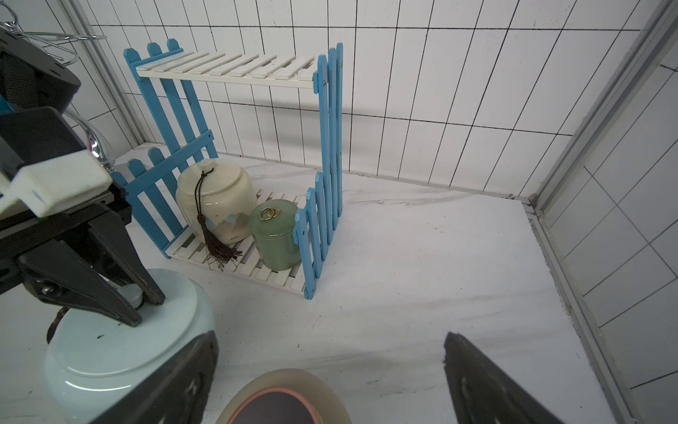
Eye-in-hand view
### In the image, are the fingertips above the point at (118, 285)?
no

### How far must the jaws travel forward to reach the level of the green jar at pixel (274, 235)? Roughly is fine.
about 0.23 m

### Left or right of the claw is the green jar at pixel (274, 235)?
left

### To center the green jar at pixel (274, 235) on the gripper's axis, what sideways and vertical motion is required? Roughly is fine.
left by 0.08 m and down by 0.09 m

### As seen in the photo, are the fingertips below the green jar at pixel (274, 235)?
yes

